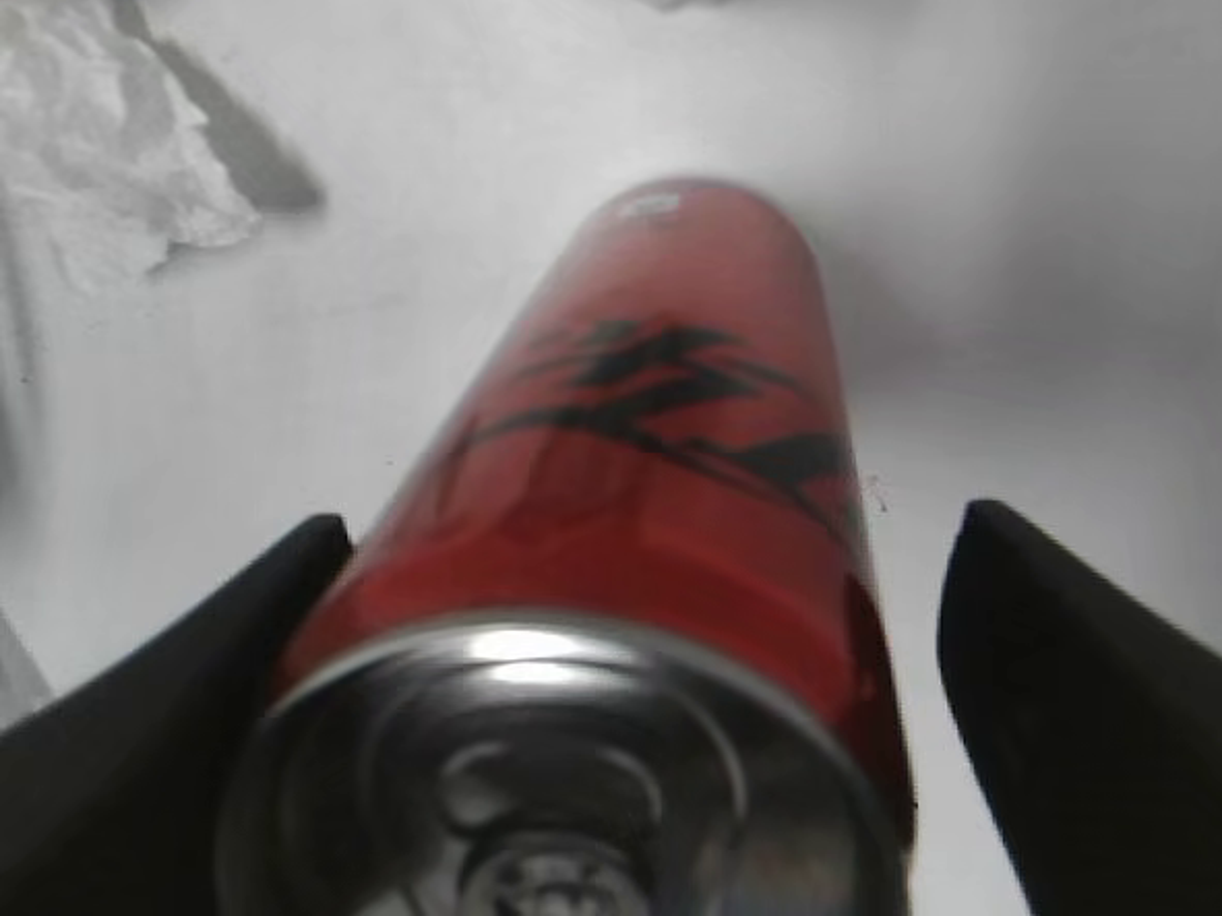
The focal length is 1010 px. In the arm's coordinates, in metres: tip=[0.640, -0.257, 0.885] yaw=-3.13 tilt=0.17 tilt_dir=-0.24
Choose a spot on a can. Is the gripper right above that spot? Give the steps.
Can: pixel (590, 683)
Spot straight below the gripper: (656, 595)
Offset right in the image ≈ 0.000 m
Offset up in the image ≈ 0.018 m, ignoring height (the point only appears below the landing spot because of the viewpoint)
Image right, in the arm's axes = (cos(yaw), sin(yaw)) = (cos(-3.13), sin(-3.13)) = (-1.000, -0.012)
Image up, in the arm's axes = (-sin(yaw), cos(yaw)) = (0.012, -1.000)
Move = offset right × image right + offset up × image up = 0.000 × (-1.000, -0.012) + 0.018 × (0.012, -1.000) = (0.000, -0.018) m
New position = tip + move = (0.640, -0.257) + (0.000, -0.018) = (0.640, -0.275) m
Distance to move = √(0.000² + (-0.018)²) = 0.018 m
Lined up (within 0.02 m)? 0.018 < 0.02, so yes
